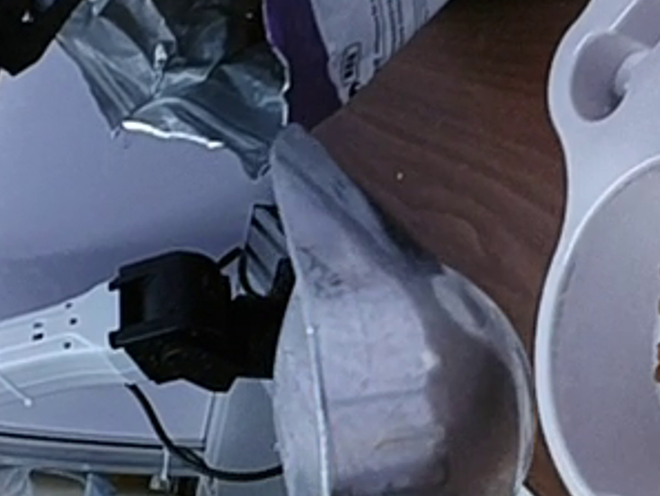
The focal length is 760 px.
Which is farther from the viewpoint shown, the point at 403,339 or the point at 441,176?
the point at 441,176

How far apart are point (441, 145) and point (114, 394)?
1.576 feet

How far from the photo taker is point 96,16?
1.145 feet

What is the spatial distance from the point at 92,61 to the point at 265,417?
0.402 meters

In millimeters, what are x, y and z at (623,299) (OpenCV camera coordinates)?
(113, 21, 277)

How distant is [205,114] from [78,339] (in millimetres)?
231

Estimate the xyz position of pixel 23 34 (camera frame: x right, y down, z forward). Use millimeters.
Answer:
(-144, -98, 324)

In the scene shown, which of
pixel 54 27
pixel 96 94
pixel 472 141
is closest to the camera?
pixel 54 27

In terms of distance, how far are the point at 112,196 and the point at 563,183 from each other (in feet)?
1.600

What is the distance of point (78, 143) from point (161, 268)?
9.25 inches

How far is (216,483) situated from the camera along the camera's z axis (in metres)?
0.771

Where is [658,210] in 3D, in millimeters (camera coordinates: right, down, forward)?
(119, -12, 255)

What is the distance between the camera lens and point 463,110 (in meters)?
0.437

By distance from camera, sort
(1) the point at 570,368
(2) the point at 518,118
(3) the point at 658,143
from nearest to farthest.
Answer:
(3) the point at 658,143
(1) the point at 570,368
(2) the point at 518,118

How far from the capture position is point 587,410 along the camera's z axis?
26.8 cm

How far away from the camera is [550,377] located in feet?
0.890

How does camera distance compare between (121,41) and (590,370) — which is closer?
(590,370)

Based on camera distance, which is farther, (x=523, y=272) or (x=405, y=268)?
(x=523, y=272)

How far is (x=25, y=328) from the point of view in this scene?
1.657 feet

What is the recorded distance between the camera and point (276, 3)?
0.899ft

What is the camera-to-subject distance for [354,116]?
57.2cm

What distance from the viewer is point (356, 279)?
0.335ft

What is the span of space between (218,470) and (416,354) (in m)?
0.650
